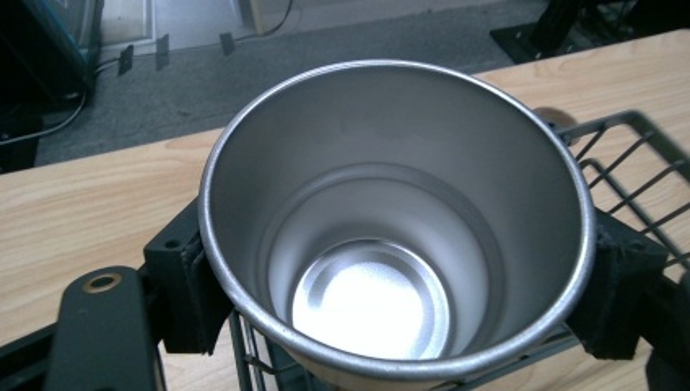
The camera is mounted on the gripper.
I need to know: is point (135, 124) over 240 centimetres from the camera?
No.

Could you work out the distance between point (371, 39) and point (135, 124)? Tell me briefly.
Close to 92.7 centimetres.

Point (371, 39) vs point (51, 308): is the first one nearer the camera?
No.

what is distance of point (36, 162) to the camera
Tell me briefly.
107.8 centimetres.

